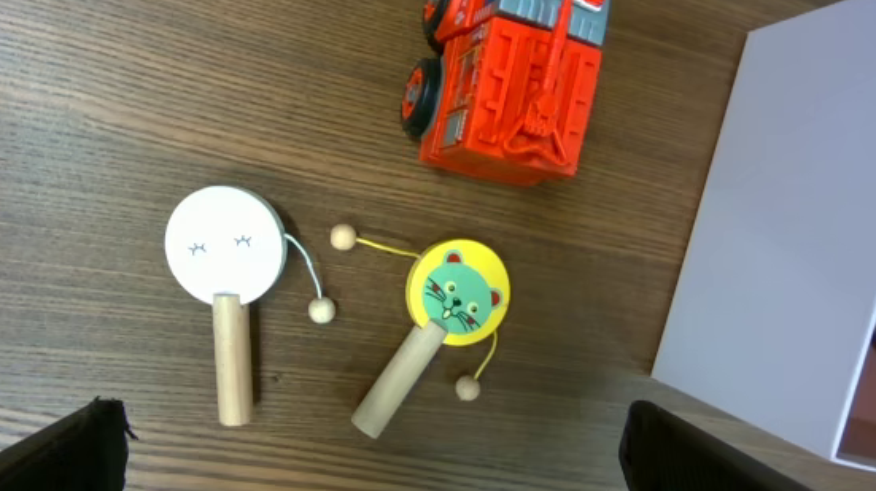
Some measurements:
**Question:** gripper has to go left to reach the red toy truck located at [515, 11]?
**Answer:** Nope

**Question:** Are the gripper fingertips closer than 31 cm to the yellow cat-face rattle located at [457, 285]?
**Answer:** Yep

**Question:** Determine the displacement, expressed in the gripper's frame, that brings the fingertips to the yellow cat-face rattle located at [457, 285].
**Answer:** Shift 1.5 in to the right, 2.0 in down and 5.4 in forward.

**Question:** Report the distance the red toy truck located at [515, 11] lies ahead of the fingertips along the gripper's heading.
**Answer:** 4.7 in or so.

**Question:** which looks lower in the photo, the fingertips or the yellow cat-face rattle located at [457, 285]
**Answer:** The fingertips are lower in the photo.

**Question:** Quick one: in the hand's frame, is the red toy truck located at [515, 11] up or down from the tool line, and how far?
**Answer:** The up/down offset of the red toy truck located at [515, 11] from the tool axis, in gripper coordinates, is 2.6 in up.

